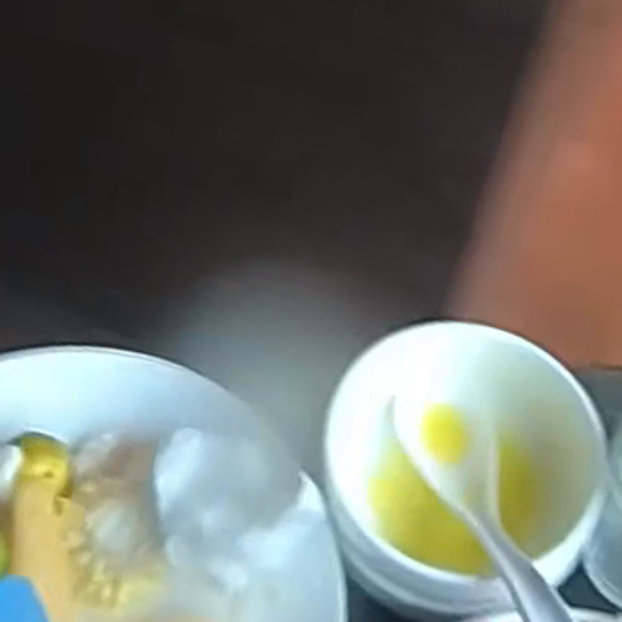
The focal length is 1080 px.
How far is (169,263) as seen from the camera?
0.919 meters

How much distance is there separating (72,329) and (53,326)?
16 millimetres

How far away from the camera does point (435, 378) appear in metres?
0.478

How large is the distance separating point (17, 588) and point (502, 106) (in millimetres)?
733

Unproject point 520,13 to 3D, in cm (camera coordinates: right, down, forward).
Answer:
(18.0, -25.6, 91.1)

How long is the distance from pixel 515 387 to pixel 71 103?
1.644 ft

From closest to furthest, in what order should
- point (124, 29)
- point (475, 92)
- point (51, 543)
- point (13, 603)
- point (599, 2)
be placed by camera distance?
1. point (13, 603)
2. point (51, 543)
3. point (124, 29)
4. point (475, 92)
5. point (599, 2)

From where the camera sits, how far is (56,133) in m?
0.850

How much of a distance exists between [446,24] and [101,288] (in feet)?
1.186

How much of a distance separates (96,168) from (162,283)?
11.3 cm

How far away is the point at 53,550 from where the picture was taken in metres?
0.428

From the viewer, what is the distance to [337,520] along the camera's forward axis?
434mm

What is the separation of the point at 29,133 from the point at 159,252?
0.475 ft

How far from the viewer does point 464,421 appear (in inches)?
18.86

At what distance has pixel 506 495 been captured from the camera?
1.577 ft

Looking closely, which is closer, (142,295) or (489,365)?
(489,365)

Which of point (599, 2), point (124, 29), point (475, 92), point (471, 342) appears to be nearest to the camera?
point (471, 342)

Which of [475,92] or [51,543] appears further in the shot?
[475,92]

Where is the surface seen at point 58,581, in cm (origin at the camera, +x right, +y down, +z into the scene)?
(-9.7, 10.5, 42.7)

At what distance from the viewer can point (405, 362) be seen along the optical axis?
476 millimetres

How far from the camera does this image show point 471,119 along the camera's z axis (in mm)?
955

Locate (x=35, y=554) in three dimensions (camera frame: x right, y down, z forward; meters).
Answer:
(-0.106, 0.093, 0.425)
